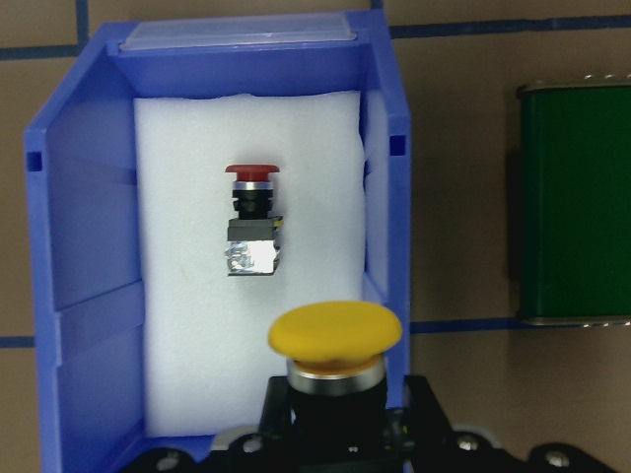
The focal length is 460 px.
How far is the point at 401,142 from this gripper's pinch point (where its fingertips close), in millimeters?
141

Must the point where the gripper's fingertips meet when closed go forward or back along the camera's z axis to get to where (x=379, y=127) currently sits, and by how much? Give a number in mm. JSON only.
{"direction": "forward", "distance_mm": 109}

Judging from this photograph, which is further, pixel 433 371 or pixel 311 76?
pixel 433 371

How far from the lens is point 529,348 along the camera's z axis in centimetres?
37.8

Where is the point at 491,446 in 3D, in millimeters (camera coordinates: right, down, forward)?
(42, 52, 112)

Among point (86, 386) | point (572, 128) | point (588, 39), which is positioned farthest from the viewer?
point (588, 39)

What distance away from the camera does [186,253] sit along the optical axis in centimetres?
34.1

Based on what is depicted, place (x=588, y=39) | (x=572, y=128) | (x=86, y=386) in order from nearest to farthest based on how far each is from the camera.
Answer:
(x=86, y=386)
(x=572, y=128)
(x=588, y=39)

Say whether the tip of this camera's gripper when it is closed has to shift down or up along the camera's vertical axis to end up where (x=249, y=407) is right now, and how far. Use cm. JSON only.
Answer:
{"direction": "down", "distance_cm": 7.2}

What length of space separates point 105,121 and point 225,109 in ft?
0.269

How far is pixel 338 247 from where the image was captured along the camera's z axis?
33.9cm

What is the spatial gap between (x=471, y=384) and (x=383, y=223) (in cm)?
20.0

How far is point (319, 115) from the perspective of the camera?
0.333 metres

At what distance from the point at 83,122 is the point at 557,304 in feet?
1.085

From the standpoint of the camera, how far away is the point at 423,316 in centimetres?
37.7

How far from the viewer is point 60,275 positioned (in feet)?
0.854

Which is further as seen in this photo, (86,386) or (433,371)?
(433,371)

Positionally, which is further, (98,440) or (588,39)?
(588,39)

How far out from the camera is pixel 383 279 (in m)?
0.262

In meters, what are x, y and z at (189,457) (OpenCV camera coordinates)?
(-0.030, 0.052, 0.106)

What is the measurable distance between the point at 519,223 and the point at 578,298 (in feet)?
0.256

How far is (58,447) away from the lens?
0.258 metres

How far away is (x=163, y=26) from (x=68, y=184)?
0.128 meters

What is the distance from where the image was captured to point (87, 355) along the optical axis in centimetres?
28.2

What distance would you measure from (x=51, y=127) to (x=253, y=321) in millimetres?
183

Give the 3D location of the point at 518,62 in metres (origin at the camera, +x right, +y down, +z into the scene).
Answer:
(0.159, -0.139, 0.366)

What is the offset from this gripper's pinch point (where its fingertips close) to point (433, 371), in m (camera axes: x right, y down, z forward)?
(0.082, 0.054, 0.218)
